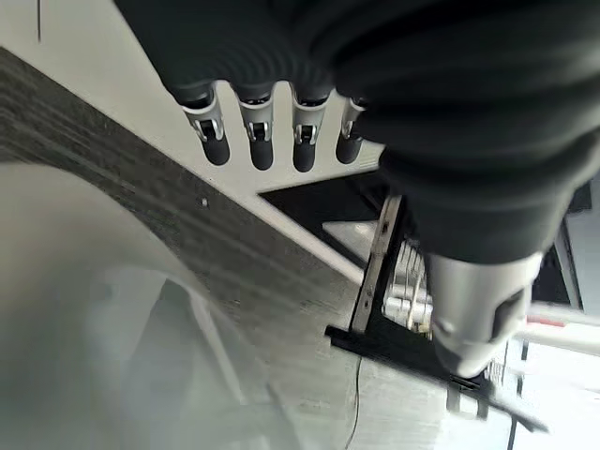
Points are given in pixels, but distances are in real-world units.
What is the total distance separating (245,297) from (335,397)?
1.757 ft

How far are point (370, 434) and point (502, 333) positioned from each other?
1.344 metres

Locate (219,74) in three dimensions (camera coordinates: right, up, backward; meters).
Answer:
(-0.024, 0.047, -0.083)

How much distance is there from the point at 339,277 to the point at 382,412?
2.108ft

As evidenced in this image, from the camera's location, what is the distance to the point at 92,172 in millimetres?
559

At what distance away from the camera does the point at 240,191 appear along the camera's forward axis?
2.421ft

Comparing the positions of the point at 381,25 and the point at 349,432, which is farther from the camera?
the point at 349,432

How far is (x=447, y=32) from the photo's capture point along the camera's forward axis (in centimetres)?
4.4

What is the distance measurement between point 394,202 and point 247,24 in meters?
0.409

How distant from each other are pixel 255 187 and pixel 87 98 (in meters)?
0.347

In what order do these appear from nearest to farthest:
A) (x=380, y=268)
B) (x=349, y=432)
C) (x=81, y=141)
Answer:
(x=380, y=268) < (x=81, y=141) < (x=349, y=432)

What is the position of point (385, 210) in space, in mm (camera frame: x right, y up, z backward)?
(123, 48, -450)

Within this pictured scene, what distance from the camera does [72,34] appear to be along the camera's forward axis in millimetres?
397

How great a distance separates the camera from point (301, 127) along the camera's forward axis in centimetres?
14.9

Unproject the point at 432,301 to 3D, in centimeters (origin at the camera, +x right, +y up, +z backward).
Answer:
(3.5, -1.7, -8.2)

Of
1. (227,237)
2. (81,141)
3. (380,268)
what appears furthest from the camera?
(227,237)

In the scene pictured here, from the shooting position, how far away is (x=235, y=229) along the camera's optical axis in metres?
0.763

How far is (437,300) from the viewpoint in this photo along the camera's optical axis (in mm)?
78

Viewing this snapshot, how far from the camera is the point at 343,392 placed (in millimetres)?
1059

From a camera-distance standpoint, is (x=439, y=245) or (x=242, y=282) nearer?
(x=439, y=245)

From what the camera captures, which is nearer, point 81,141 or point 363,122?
point 363,122

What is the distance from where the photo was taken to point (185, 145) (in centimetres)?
61.0
